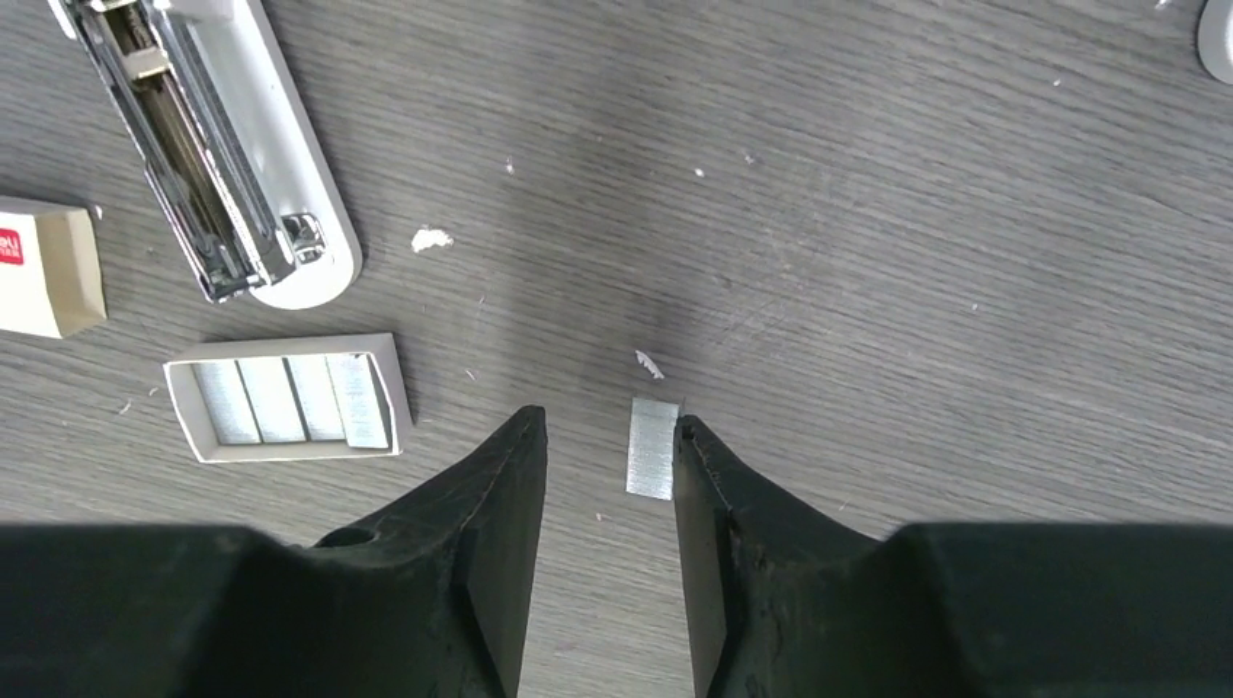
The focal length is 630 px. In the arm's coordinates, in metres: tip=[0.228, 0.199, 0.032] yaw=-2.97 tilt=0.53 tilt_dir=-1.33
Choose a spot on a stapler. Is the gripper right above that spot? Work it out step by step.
Stapler: pixel (186, 57)
Where the gripper would land: (612, 384)
Error right in the image ≈ -0.080 m
Error up in the image ≈ 0.078 m
Image right, in the arm's axes = (cos(yaw), sin(yaw)) = (cos(-2.97), sin(-2.97)) = (-0.985, -0.171)
Image up, in the arm's axes = (-sin(yaw), cos(yaw)) = (0.171, -0.985)
Move = error right × image right + error up × image up = -0.080 × (-0.985, -0.171) + 0.078 × (0.171, -0.985) = (0.092, -0.063) m
Target = tip + move = (0.228, 0.199) + (0.092, -0.063) = (0.320, 0.136) m
Distance to move = √(0.092² + (-0.063)²) = 0.112 m
Lined up (within 0.02 m)? 0.112 ≥ 0.02, so no
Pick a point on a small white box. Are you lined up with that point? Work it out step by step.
Small white box: pixel (53, 306)
Where the gripper would land: (612, 384)
Error right in the image ≈ -0.134 m
Error up in the image ≈ 0.024 m
Image right, in the arm's axes = (cos(yaw), sin(yaw)) = (cos(-2.97), sin(-2.97)) = (-0.985, -0.171)
Image up, in the arm's axes = (-sin(yaw), cos(yaw)) = (0.171, -0.985)
Move = error right × image right + error up × image up = -0.134 × (-0.985, -0.171) + 0.024 × (0.171, -0.985) = (0.136, -0.001) m
Target = tip + move = (0.228, 0.199) + (0.136, -0.001) = (0.364, 0.198) m
Distance to move = √(0.136² + (-0.001)²) = 0.136 m
Lined up (within 0.02 m)? 0.136 ≥ 0.02, so no
